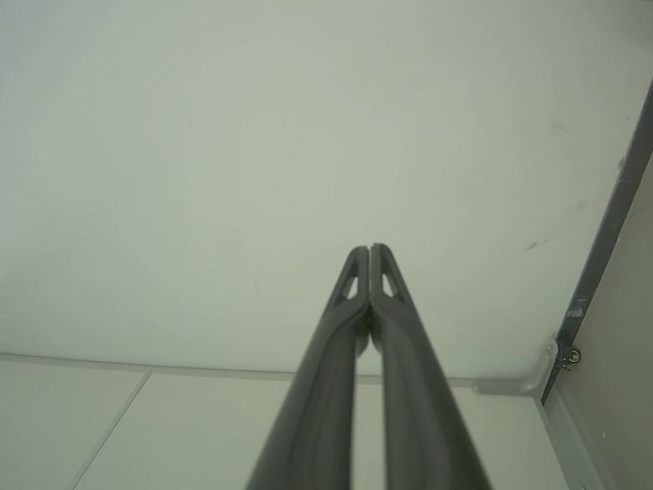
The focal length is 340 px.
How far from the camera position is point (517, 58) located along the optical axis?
576mm

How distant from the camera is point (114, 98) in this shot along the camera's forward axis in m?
0.699

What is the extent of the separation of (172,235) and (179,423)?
53.4 centimetres

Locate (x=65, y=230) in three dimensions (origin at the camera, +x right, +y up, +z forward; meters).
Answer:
(-0.643, 0.035, 0.879)

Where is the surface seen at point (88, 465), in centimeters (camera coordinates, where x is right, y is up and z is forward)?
(-61.3, -56.4, 85.1)

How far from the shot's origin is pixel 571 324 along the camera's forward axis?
2.745ft

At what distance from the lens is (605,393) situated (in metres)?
0.721

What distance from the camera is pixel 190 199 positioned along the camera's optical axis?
794 mm

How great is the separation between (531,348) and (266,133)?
35.23 inches

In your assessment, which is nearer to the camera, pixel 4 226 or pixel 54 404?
pixel 4 226

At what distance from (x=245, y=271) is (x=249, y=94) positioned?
0.417 meters

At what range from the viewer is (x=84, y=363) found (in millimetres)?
1161

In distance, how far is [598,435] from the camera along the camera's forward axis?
0.734 meters

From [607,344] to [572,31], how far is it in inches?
26.31

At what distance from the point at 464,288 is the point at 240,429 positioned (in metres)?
0.716

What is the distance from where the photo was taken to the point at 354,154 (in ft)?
2.279

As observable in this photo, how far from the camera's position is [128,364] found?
1.136 metres

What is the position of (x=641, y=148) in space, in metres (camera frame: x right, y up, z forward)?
(0.616, 0.192, 0.616)

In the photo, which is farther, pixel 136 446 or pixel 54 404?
pixel 54 404

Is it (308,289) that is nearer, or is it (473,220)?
(473,220)

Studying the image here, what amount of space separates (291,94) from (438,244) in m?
0.443

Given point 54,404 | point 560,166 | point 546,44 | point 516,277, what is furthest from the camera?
point 54,404

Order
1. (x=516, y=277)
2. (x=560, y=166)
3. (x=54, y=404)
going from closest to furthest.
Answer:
1. (x=560, y=166)
2. (x=516, y=277)
3. (x=54, y=404)
